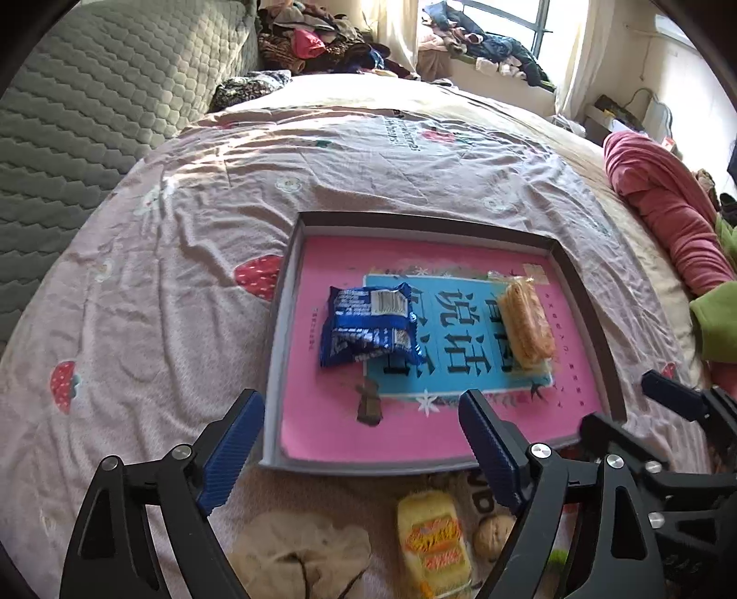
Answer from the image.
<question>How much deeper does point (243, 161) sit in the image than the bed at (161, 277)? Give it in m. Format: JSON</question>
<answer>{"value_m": 0.124}</answer>
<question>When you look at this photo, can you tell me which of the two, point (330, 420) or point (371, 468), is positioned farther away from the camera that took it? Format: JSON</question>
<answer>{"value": "point (330, 420)"}</answer>
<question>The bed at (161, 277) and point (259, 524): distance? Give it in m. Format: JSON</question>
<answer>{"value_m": 0.254}</answer>
